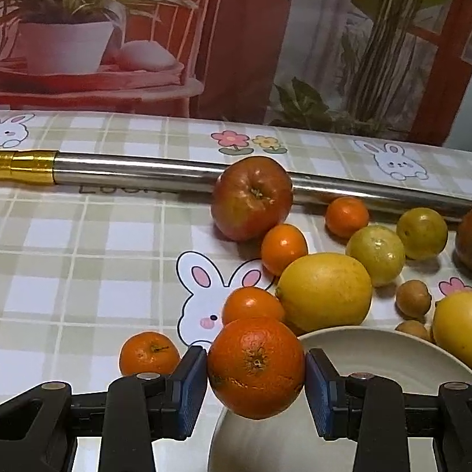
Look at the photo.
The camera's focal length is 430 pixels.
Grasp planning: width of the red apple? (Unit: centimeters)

6.6 centimetres

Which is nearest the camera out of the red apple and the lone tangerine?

The lone tangerine

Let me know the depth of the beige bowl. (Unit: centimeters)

26.9 centimetres

